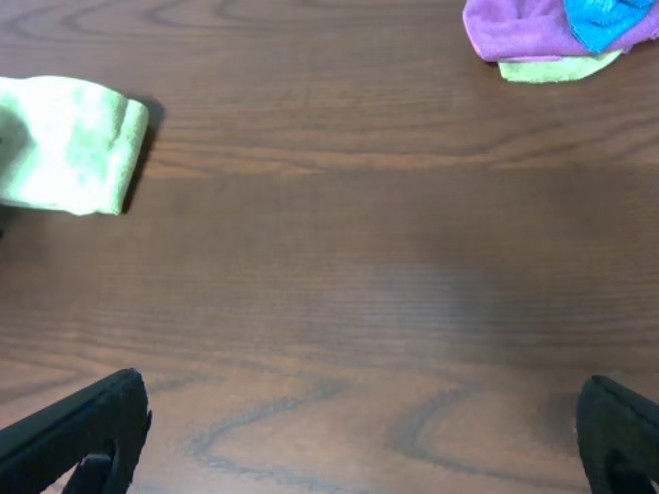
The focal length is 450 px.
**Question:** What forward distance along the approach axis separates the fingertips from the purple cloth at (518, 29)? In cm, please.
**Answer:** 36.1

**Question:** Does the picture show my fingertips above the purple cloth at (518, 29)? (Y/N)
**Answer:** N

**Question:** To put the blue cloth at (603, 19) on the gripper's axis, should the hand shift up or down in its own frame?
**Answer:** up

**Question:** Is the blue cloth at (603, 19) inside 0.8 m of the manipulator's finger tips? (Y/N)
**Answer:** Y

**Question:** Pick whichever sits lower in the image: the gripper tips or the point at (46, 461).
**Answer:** the point at (46, 461)

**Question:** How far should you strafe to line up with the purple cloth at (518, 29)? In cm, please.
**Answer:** right: 13.9

